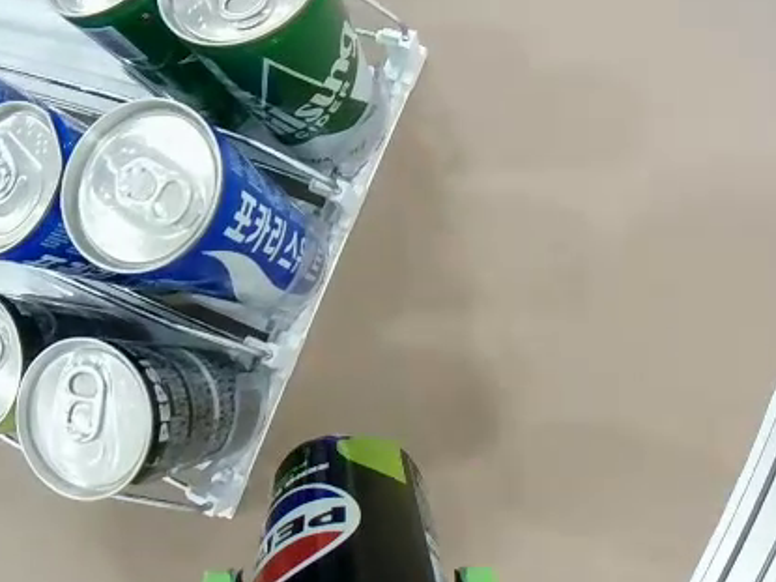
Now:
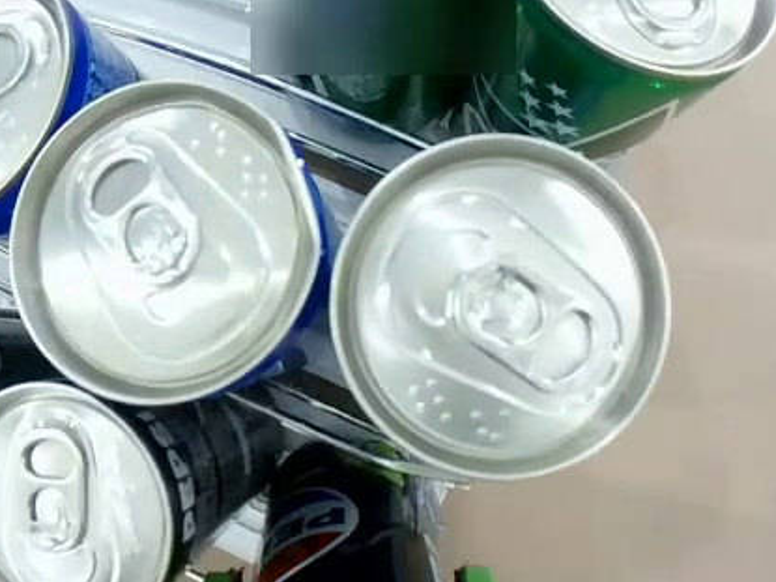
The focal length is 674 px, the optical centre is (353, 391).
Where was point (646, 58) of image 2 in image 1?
[224, 40]
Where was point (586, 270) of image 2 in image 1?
[180, 158]
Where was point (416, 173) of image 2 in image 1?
[100, 126]
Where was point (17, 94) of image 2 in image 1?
out of view
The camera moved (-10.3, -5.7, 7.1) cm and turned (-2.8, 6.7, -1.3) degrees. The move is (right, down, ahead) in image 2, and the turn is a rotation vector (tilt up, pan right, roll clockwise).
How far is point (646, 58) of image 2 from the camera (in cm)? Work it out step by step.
Match in image 1: (224, 40)
Lens distortion: too large to triangulate
Depth ≈ 9.4 cm
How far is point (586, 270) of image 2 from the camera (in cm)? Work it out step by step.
Match in image 1: (180, 158)
Lens distortion: too large to triangulate
Depth ≈ 9.8 cm
